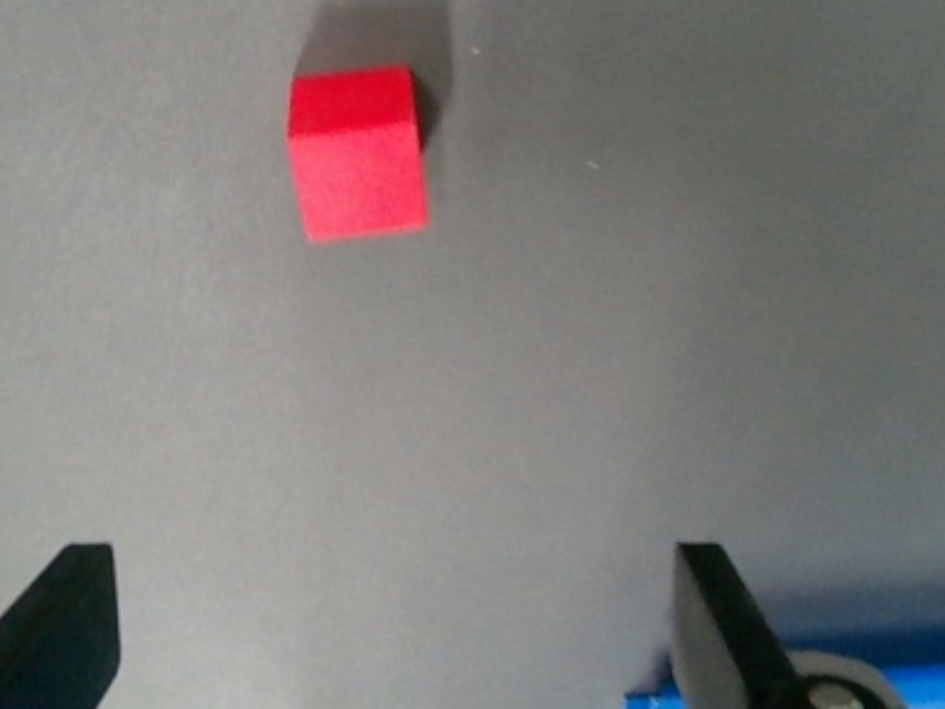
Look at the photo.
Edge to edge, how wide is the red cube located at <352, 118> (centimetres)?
Maybe 3.5 centimetres.
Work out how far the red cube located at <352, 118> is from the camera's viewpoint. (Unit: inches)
Estimated at 10.4 inches.
